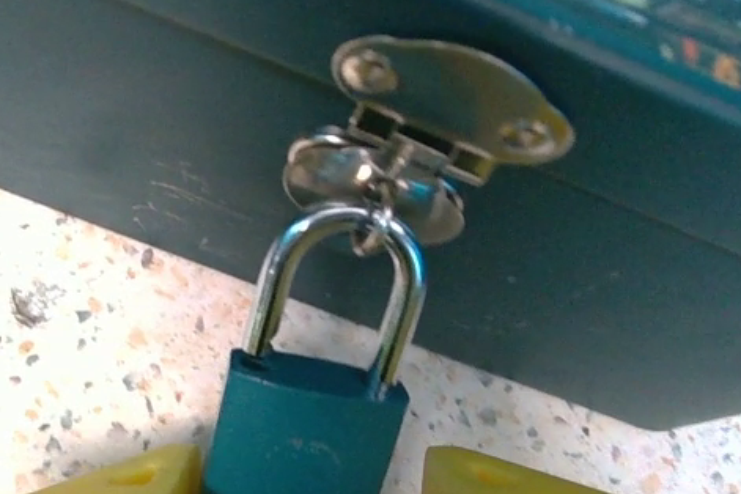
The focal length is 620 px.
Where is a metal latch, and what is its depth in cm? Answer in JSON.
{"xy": [444, 112], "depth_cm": 5.9}
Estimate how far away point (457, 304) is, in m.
0.097
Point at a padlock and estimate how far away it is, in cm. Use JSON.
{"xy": [307, 430], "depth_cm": 8.1}
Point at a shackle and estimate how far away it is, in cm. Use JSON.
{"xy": [324, 219], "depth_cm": 7.7}
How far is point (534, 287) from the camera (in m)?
0.086
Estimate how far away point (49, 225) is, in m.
0.109
